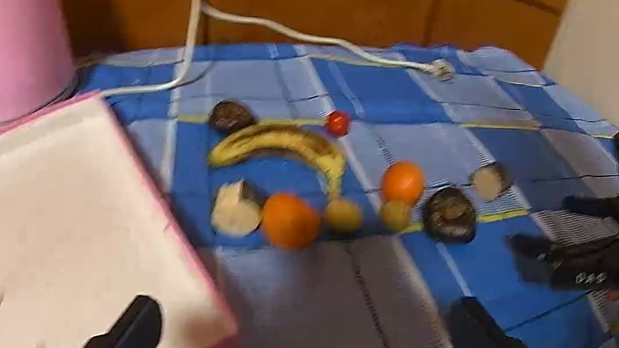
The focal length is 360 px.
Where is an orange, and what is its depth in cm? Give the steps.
Position in the image: (289, 223)
Edges: (264, 204), (313, 241)
Size in the image = √((313 − 264)² + (241 − 204)²) = 61 px
Actual size ≈ 4.1 cm
Distance = focal length × actual size / size in the image = 360 × 4.1 / 61 = 24.2 cm
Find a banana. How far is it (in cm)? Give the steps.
Position in the image: (289, 141)
Edges: (225, 138), (345, 169)
Size in the image = √((345 − 225)² + (169 − 138)²) = 124 px
Actual size ≈ 10.6 cm
Distance = focal length × actual size / size in the image = 360 × 10.6 / 124 = 30.8 cm
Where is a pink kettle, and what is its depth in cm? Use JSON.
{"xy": [13, 59], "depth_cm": 26.3}
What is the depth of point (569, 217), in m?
0.32
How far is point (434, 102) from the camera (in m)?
0.46
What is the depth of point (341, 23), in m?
0.55
